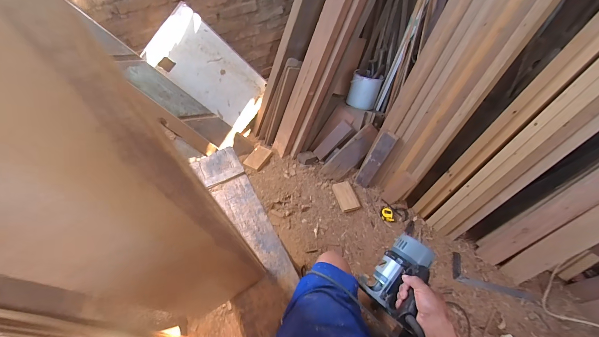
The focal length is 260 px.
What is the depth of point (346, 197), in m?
1.424
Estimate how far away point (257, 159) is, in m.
1.548
